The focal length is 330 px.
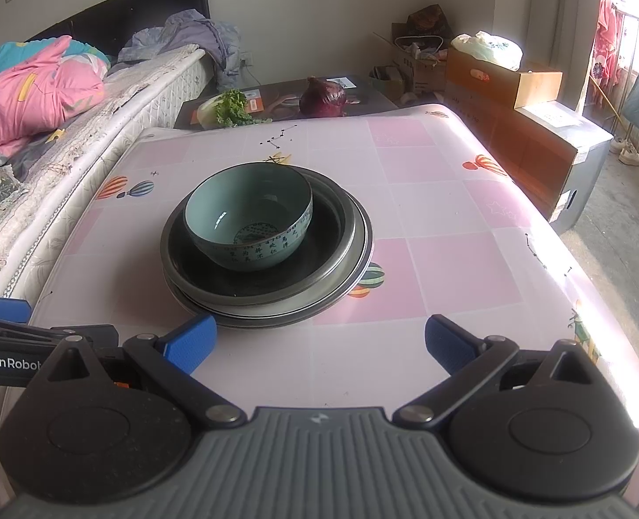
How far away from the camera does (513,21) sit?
0.984 meters

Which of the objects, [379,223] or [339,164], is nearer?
[379,223]

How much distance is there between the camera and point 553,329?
0.245m

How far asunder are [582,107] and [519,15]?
51.1 centimetres

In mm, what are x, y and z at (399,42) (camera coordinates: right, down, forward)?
(439, -1169, 1460)

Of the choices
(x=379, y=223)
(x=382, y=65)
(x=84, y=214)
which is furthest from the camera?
(x=382, y=65)

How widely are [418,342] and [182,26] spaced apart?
1.674 metres

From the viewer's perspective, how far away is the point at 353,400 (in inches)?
8.91

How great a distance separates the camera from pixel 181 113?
77.0 centimetres

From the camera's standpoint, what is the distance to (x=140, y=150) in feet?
1.739

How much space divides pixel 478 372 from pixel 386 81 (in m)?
1.716

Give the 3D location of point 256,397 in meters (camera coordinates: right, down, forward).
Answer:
(-0.047, 0.105, 0.231)

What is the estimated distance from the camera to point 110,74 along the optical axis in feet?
3.231

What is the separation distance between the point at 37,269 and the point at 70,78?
2.113ft

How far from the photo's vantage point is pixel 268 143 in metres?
0.492

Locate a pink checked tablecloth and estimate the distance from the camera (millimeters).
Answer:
[447, 263], 309 millimeters

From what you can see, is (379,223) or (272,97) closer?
(379,223)

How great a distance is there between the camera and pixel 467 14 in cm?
114.3
